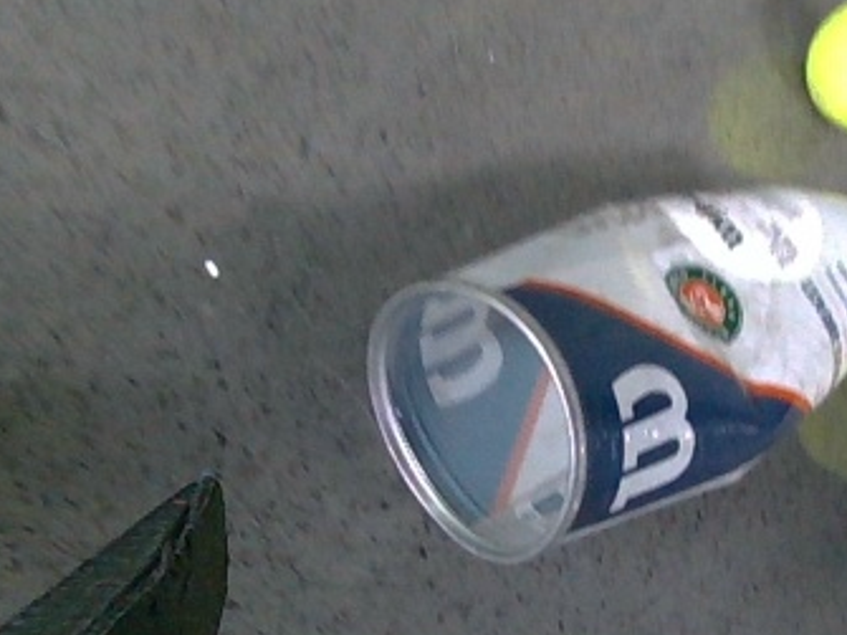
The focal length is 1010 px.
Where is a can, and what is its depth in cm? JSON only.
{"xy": [603, 373], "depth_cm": 24.8}
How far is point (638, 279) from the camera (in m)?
0.281
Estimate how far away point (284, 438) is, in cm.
26.8
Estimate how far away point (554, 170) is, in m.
0.372
